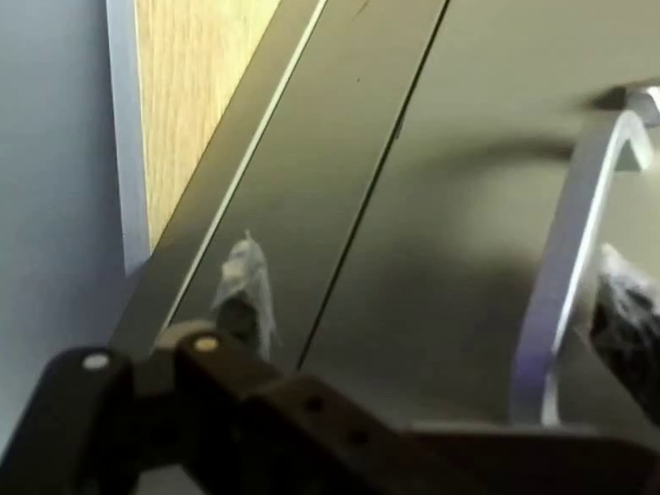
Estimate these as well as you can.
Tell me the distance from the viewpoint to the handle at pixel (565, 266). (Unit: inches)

6 in, roughly.

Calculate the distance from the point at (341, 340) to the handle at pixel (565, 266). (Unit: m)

About 0.09 m apart.

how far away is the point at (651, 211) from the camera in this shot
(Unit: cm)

I'd estimate 18 cm.

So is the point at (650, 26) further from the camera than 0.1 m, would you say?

Yes.

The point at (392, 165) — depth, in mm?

Maybe 251 mm.

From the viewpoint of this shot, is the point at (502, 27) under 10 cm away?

No.

